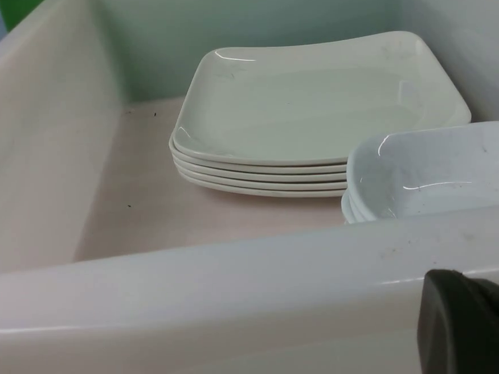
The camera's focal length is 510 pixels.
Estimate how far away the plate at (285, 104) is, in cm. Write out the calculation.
Physical span ≈ 24.6 cm
Edges: (179, 116), (456, 88)
Apparent span = √((456 - 179)² + (116 - 88)²) = 278 px
Depth = focal length × physical span / apparent span = 510 × 24.6 / 278 = 45.1 cm
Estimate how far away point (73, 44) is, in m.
0.479
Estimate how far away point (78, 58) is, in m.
0.484
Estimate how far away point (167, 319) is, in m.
0.143
